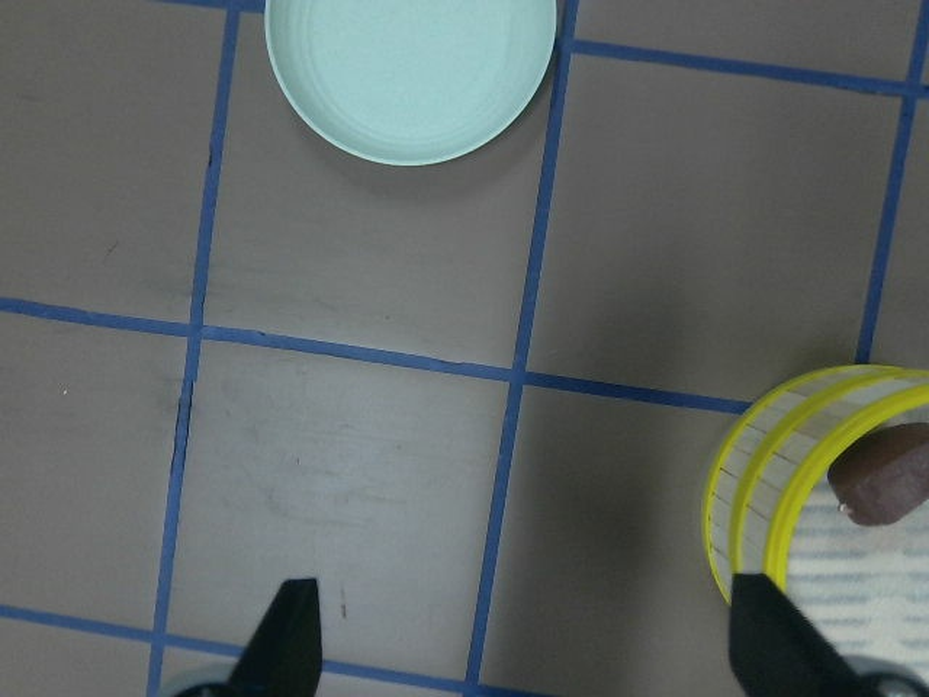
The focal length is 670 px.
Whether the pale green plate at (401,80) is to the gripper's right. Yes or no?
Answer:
no
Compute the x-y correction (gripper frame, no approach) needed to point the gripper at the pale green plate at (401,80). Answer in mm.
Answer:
left: 60 millimeters and up: 215 millimeters
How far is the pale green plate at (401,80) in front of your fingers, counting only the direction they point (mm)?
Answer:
341 millimeters
